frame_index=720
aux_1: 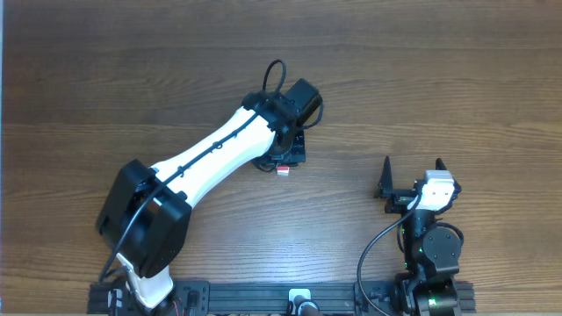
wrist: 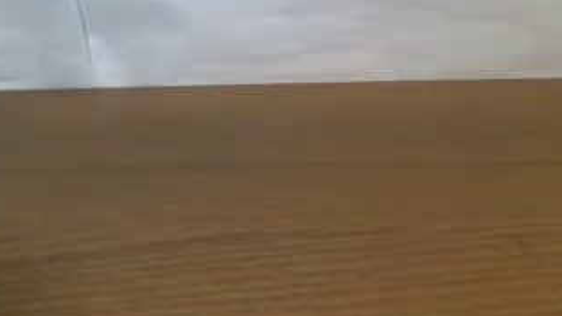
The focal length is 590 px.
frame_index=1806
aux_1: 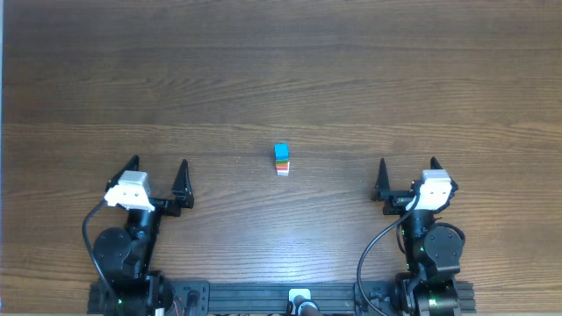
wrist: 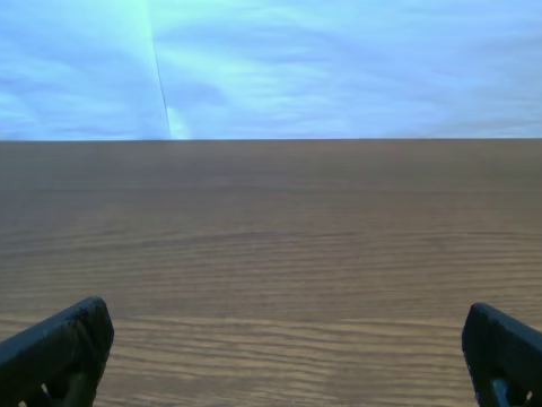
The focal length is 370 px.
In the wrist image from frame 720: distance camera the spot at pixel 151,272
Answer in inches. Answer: ~15.2in
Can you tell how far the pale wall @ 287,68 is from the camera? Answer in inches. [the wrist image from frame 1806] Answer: ~22.6in
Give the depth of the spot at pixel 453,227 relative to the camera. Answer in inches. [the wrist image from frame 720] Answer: ~16.2in
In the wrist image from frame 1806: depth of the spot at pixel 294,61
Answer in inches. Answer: ~22.3in
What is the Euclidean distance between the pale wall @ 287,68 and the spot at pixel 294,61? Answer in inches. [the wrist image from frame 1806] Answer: ~0.6in
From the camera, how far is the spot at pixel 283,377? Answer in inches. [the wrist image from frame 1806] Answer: ~10.6in
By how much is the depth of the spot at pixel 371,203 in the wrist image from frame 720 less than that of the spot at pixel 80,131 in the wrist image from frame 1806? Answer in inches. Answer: 8.7in
